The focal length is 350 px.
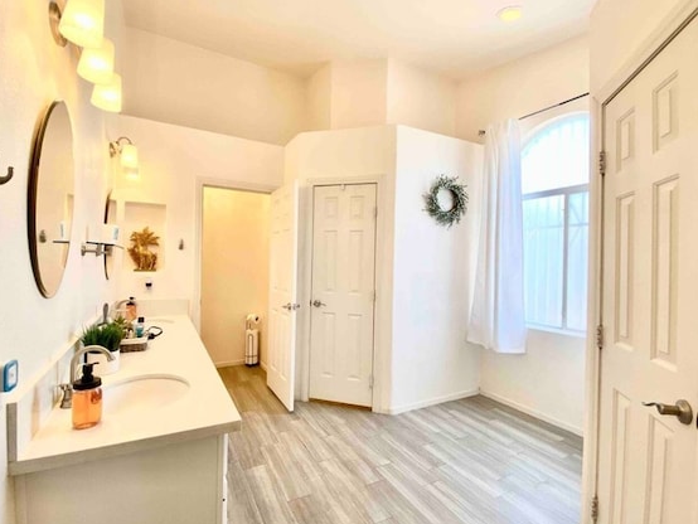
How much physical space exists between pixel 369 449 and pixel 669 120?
7.66 ft

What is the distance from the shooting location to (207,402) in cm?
114

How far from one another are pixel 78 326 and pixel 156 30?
2.89 metres

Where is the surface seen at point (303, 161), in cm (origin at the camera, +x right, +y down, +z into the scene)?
(-44, -94, 322)

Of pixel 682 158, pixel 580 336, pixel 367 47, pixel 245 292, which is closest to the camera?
pixel 682 158

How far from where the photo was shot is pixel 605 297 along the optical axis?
1464 mm

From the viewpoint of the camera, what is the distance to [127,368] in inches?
58.2

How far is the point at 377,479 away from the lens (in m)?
2.07

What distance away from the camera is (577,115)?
2865 millimetres

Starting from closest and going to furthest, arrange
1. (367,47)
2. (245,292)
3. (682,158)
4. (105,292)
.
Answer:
(682,158), (105,292), (367,47), (245,292)

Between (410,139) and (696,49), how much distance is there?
219cm

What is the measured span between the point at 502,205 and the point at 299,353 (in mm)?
2257

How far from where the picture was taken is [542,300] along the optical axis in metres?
3.07

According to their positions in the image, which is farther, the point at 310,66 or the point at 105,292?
the point at 310,66

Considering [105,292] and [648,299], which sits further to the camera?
[105,292]

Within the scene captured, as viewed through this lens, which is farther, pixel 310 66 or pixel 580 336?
pixel 310 66

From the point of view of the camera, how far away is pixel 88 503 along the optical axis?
896mm

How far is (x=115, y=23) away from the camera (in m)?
2.53

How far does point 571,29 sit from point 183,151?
3451 millimetres

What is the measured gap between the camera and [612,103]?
4.72 feet

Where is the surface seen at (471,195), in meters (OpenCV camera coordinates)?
(1.19, -0.65, 3.42)

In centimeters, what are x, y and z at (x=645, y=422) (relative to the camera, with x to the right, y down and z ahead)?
(98, 53, 119)

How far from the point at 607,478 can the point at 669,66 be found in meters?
1.50
